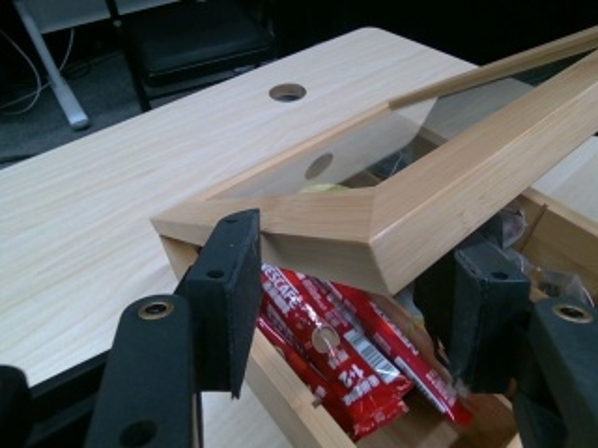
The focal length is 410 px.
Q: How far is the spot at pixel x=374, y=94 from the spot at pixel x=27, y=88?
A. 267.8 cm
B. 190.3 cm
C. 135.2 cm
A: B. 190.3 cm
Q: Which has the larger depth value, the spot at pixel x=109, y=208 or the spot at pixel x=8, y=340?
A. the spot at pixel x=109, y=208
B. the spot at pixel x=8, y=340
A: A. the spot at pixel x=109, y=208
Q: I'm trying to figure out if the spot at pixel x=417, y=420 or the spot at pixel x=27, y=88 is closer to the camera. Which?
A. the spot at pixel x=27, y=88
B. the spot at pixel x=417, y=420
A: B. the spot at pixel x=417, y=420
